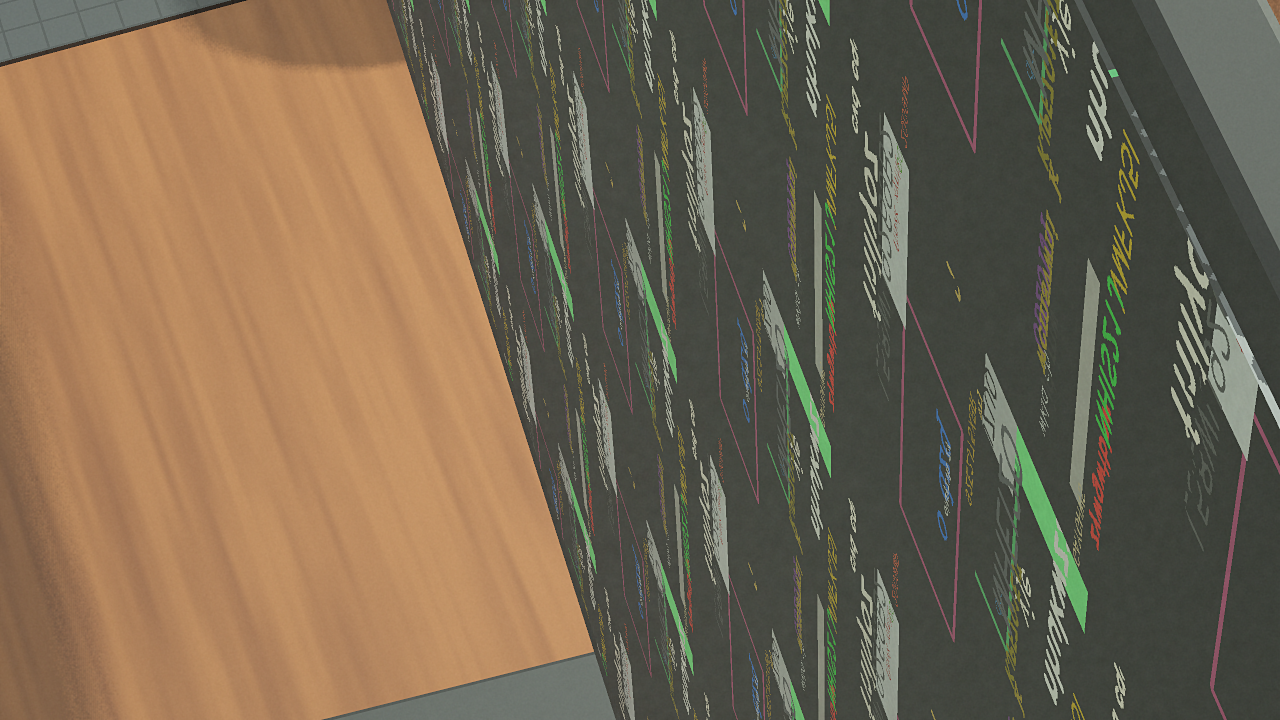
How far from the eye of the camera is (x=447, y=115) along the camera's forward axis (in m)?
0.68

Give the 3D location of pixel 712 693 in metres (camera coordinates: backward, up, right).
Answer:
(-0.505, -0.045, 0.010)

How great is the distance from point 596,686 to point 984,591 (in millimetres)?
424

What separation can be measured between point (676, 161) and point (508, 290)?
0.22 metres

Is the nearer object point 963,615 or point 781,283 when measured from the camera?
point 963,615

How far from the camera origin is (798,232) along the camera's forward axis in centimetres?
36.2

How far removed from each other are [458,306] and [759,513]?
15.28 inches

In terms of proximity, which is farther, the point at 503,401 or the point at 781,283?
the point at 503,401

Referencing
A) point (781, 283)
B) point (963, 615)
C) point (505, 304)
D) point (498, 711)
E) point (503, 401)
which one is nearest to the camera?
point (963, 615)

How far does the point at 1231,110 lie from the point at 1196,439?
0.03 meters

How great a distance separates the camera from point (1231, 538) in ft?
0.78

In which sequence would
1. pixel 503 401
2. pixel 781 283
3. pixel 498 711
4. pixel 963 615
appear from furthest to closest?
pixel 503 401
pixel 498 711
pixel 781 283
pixel 963 615

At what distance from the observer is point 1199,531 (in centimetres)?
24.5

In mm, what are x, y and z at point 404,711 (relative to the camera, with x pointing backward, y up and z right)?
(-735, -69, -46)

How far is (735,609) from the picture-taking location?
0.46 meters

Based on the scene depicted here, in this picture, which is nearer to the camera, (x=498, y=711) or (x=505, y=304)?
(x=505, y=304)

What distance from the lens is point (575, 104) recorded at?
50.0 centimetres

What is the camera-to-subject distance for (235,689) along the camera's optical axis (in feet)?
2.47

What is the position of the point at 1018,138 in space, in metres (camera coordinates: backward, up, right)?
(-0.268, 0.016, 0.027)

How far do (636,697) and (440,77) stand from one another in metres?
0.13

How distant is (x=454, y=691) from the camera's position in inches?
29.02

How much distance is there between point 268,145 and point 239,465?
0.09m

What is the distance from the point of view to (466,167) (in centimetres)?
66.4
